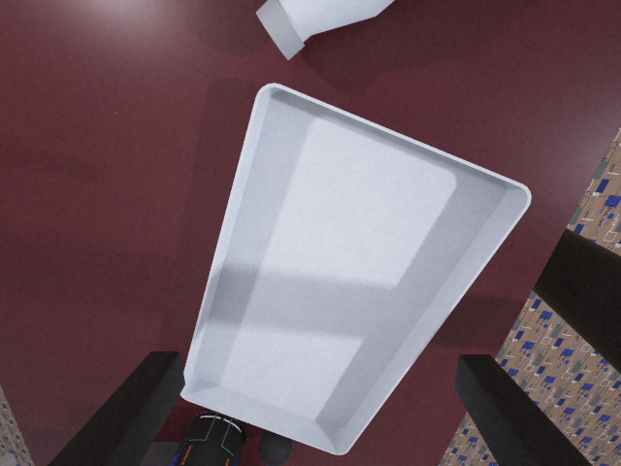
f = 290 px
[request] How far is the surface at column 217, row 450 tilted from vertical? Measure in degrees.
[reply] 0
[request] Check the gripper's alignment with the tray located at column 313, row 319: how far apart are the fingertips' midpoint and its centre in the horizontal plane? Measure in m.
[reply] 0.09
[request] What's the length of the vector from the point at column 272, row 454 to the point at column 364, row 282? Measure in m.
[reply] 0.23
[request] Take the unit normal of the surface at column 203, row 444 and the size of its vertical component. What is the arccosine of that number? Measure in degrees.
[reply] 90
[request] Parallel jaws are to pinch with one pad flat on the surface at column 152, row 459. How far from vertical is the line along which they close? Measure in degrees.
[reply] 76
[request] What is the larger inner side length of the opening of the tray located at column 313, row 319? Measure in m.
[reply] 0.32
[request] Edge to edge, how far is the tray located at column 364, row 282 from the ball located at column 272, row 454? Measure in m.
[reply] 0.02
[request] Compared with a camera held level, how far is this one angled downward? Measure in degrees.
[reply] 66
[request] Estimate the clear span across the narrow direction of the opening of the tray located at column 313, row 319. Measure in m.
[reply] 0.19
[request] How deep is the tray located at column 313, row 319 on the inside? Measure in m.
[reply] 0.03
